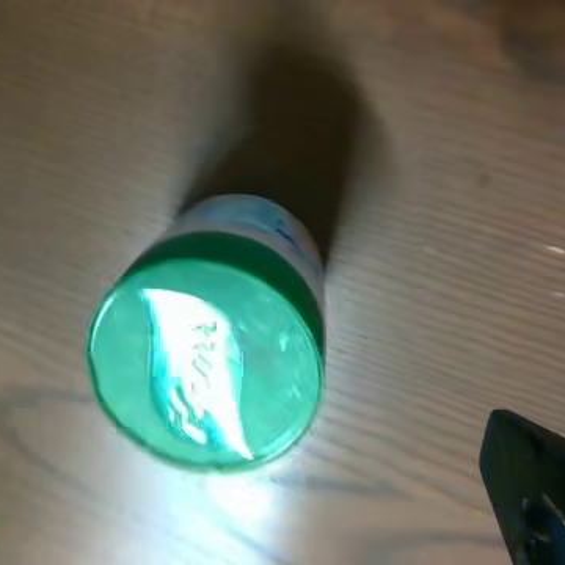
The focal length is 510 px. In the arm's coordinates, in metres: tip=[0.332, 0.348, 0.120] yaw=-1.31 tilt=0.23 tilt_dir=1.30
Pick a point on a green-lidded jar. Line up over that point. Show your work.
Green-lidded jar: pixel (204, 374)
Going straight down, the gripper lands at: (243, 368)
Error right in the picture ≈ -0.010 m
Error up in the picture ≈ -0.003 m
Picture right, in the arm's axes = (cos(yaw), sin(yaw)) = (cos(-1.31), sin(-1.31)) = (0.258, -0.966)
Picture up, in the arm's axes = (-sin(yaw), cos(yaw)) = (0.966, 0.258)
Move = error right × picture right + error up × picture up = -0.010 × (0.258, -0.966) + (-0.003) × (0.966, 0.258) = (-0.005, 0.009) m
Target = tip + move = (0.332, 0.348) + (-0.005, 0.009) = (0.327, 0.357) m
Distance to move = √((-0.005)² + 0.009²) = 0.010 m
Lined up already (within 0.02 m)? 0.010 < 0.02, so yes
